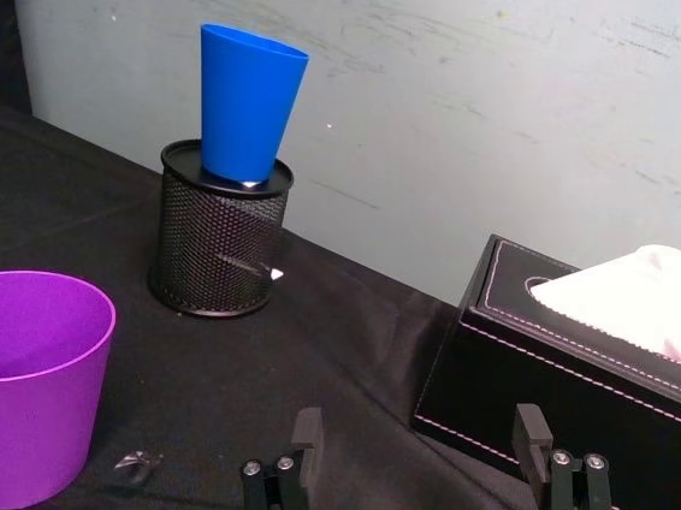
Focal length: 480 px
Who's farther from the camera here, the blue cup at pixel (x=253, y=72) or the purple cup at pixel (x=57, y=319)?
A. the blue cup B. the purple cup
A.
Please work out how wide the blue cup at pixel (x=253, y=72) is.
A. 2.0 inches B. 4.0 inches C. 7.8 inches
A.
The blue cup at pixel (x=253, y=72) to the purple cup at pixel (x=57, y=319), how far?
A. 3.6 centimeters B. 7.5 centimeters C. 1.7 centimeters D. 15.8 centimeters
D.
